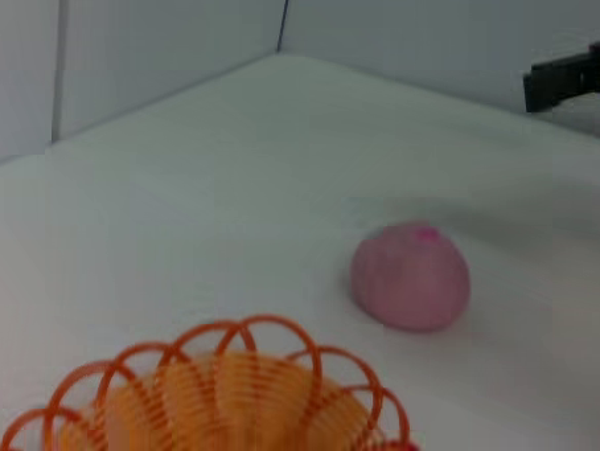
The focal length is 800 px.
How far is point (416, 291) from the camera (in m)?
0.43
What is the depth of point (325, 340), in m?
0.43
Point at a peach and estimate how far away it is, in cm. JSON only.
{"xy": [411, 273], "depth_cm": 43.6}
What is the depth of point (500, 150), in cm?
73.7
